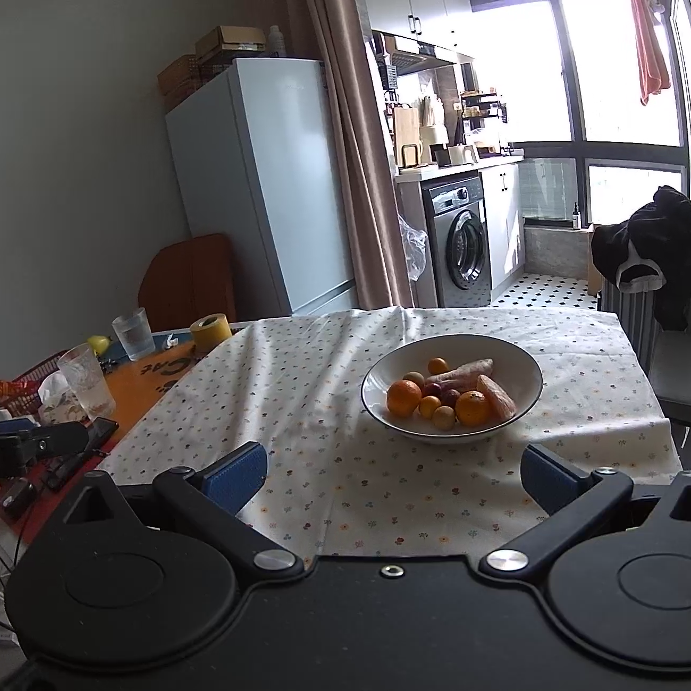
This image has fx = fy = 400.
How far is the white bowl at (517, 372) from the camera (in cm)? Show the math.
Real size ≈ 20.4 cm
Edges: (361, 389), (541, 389)
Apparent size = 541 − 361 = 180 px
Depth = focal length × real size / apparent size = 400 × 20.4 / 180 = 45.3 cm
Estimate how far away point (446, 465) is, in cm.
37.6
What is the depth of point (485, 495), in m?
0.337
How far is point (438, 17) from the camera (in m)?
1.769
